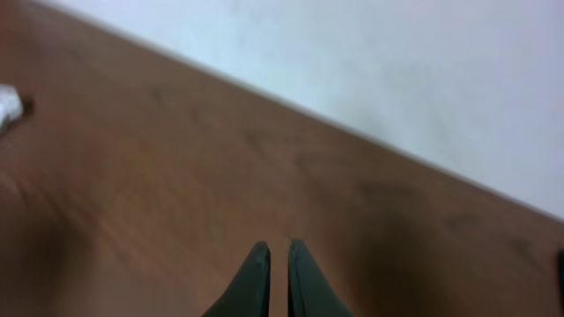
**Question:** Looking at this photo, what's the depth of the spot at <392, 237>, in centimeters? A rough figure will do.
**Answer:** Its depth is about 39 centimeters.

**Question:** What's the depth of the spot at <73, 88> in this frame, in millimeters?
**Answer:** About 493 millimeters from the camera.

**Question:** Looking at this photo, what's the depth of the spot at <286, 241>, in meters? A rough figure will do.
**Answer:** Roughly 0.37 meters.

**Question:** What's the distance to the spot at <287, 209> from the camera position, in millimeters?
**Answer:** Close to 401 millimeters.

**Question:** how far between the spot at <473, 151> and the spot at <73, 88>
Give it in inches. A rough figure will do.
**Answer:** approx 26 inches

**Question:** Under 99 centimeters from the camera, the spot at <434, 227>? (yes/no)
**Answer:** yes

